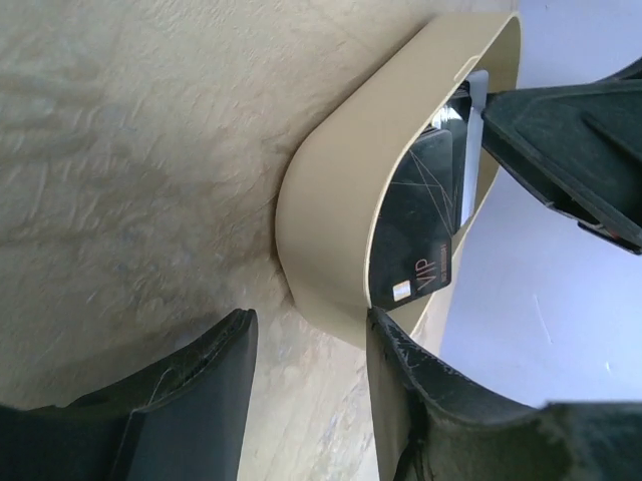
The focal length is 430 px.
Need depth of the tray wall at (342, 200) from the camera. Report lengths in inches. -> about 5.5 inches
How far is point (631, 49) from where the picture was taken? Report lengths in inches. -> about 14.5 inches
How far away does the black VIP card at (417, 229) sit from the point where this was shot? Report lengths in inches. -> about 7.4 inches
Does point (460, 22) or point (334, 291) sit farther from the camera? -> point (460, 22)
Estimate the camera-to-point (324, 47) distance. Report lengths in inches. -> about 6.3 inches
